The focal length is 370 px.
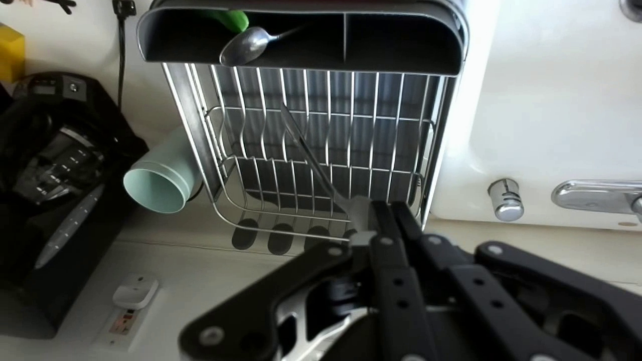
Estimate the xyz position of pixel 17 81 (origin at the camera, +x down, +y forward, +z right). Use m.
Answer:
(-0.162, 0.591, -0.491)

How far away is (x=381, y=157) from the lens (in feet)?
1.778

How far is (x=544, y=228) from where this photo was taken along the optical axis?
0.655 meters

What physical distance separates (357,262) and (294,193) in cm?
50.5

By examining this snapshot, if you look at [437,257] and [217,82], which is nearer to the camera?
[437,257]

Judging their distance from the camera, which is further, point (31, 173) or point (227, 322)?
point (31, 173)

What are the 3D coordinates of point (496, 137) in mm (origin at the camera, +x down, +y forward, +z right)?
(-67, 545, 257)

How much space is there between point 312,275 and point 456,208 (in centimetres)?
60.0

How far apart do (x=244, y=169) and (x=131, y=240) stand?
0.272m

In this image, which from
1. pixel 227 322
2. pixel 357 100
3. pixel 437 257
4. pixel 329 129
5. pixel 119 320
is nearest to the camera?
pixel 227 322

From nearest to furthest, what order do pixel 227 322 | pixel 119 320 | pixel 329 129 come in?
pixel 227 322, pixel 329 129, pixel 119 320

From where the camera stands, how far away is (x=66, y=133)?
566 millimetres

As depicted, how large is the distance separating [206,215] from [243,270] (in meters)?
0.142

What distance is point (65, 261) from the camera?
518 mm

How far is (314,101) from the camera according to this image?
49.9 centimetres

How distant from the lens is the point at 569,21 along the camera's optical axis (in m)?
0.596

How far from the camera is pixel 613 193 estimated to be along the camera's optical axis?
22.26 inches

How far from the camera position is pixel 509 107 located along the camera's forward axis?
0.695 m

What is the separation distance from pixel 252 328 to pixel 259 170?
1.719ft

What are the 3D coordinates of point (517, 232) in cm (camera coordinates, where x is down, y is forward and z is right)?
(8.9, 65.4, 34.5)

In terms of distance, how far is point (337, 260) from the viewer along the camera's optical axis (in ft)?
0.375

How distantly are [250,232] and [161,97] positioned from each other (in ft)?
0.860
